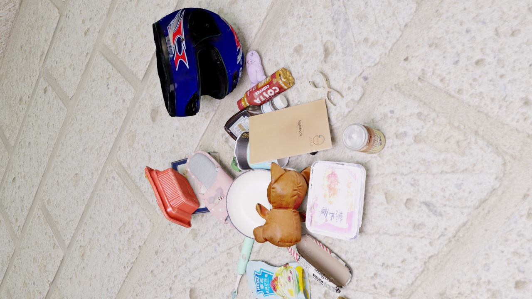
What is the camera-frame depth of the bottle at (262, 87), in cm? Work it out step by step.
Edges: (238, 107), (291, 74)
Actual span across the line of sight: about 17.4 cm
Apparent span = sqrt((291 - 238)^2 + (107 - 74)^2) = 62 px
Focal length: about 380 px
Depth = focal length * actual span / apparent span = 380 * 17.4 / 62 = 106.6 cm
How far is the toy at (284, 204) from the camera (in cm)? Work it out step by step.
Edges: (286, 168), (277, 246)
Actual span across the line of sight: about 19.0 cm
Apparent span = sqrt((286 - 277)^2 + (246 - 168)^2) = 79 px
Depth = focal length * actual span / apparent span = 380 * 19.0 / 79 = 91.4 cm
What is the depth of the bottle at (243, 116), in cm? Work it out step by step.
Edges: (226, 132), (283, 95)
Actual span across the line of sight: about 18.7 cm
Apparent span = sqrt((283 - 226)^2 + (132 - 95)^2) = 68 px
Depth = focal length * actual span / apparent span = 380 * 18.7 / 68 = 104.5 cm
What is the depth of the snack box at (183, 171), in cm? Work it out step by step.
Edges: (207, 152), (207, 212)
Actual span across the line of sight: about 18.9 cm
Apparent span = 212 - 152 = 60 px
Depth = focal length * actual span / apparent span = 380 * 18.9 / 60 = 119.7 cm
